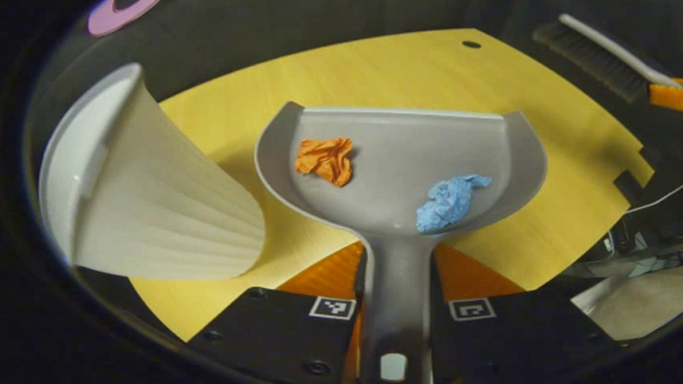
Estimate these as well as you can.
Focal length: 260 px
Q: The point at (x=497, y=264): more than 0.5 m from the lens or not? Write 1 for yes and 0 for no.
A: 0
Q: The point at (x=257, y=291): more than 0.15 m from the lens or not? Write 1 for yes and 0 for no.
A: 0
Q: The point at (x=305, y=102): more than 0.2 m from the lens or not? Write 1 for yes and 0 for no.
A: 1
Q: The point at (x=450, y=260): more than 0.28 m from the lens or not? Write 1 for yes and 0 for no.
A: 0
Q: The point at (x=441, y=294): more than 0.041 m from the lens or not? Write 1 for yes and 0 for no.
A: 1
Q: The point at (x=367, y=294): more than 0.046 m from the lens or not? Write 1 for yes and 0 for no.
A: 1
